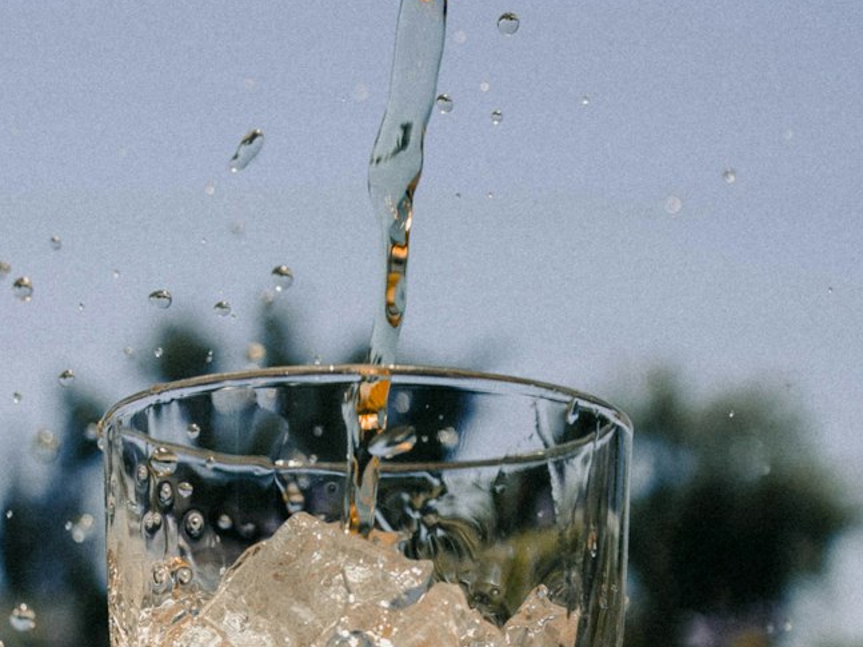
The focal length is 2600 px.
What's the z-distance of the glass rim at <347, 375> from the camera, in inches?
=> 16.6
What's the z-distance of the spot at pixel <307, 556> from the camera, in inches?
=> 16.5
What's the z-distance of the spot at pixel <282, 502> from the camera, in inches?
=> 16.6
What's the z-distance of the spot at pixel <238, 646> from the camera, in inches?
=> 16.2
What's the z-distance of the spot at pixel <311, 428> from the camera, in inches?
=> 16.8
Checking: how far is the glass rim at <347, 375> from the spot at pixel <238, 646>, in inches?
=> 1.9
